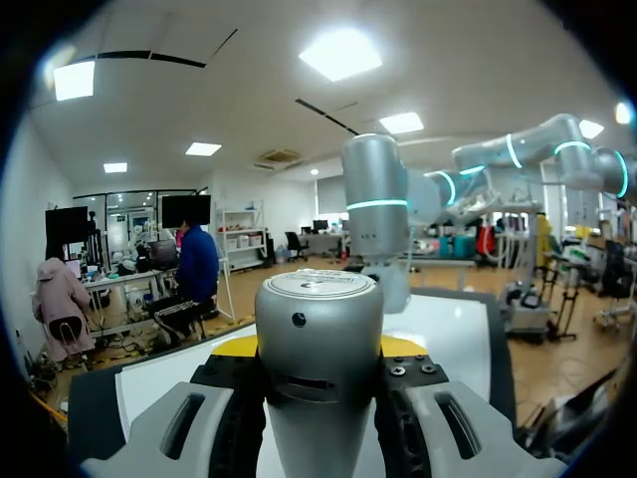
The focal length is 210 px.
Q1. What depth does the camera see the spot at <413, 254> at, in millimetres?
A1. 1677 millimetres

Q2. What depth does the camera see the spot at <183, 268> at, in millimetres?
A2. 1313 millimetres

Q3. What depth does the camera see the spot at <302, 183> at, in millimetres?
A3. 6099 millimetres

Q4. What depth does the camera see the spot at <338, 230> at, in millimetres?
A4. 5696 millimetres

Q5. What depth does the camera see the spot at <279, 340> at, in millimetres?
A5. 69 millimetres

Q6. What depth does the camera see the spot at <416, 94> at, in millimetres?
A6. 1947 millimetres

